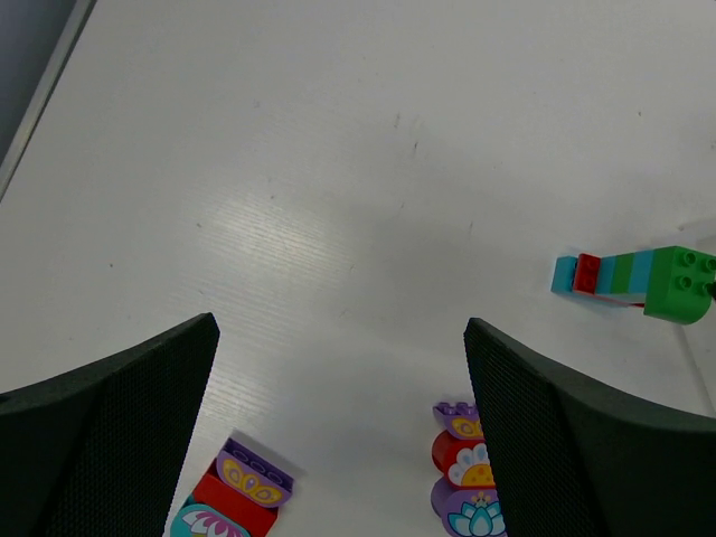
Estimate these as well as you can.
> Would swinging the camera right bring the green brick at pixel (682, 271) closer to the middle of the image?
yes
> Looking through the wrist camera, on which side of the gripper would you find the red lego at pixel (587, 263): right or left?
right
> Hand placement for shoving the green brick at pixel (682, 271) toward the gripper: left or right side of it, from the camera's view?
right
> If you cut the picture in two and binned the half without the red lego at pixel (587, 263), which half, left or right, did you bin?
left
